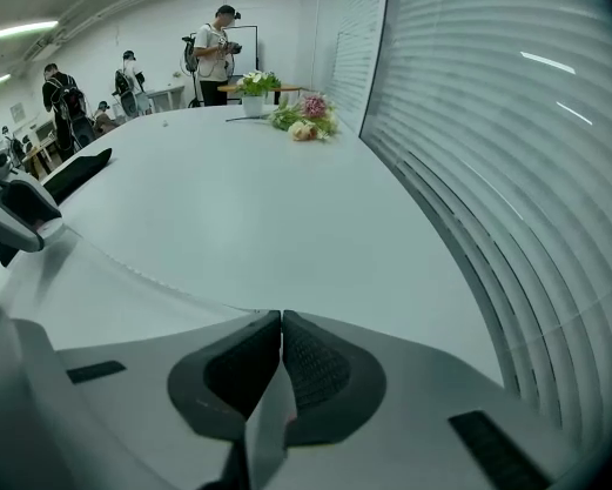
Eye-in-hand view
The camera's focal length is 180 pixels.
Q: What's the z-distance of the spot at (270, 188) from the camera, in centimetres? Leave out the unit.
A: 22.4
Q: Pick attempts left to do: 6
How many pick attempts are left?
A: 6 pick attempts
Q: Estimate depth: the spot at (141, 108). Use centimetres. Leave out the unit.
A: 173.1
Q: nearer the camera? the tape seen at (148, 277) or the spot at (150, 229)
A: tape seen at (148, 277)
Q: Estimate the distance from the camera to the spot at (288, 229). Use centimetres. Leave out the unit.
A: 18.1
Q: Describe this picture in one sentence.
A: A wide-angle view over a gripper's jaws shows a long white table with flowers at its far end, window blinds on the right, and several people in the room behind.
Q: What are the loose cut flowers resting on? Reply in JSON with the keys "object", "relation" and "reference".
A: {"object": "loose cut flowers", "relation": "on", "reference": "white table"}
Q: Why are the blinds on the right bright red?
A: They aren't red; they're pale grey or white.
